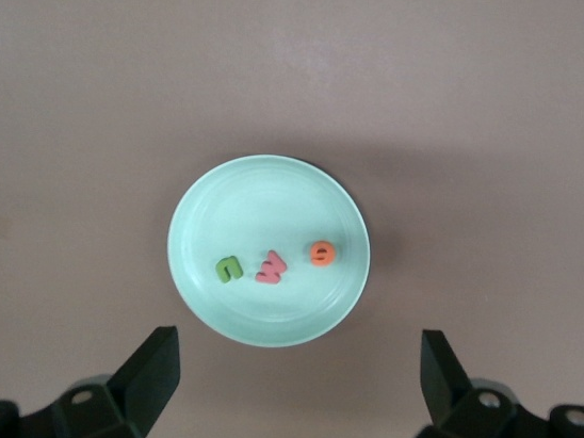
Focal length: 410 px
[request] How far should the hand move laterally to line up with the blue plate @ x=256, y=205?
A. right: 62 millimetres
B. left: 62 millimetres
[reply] B
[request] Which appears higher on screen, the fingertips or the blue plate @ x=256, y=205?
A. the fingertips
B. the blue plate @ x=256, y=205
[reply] B
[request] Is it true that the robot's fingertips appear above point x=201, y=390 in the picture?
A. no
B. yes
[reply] B
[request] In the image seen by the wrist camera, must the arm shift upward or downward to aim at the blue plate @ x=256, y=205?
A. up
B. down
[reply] A
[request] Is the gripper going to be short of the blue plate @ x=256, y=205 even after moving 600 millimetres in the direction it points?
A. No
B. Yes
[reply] A
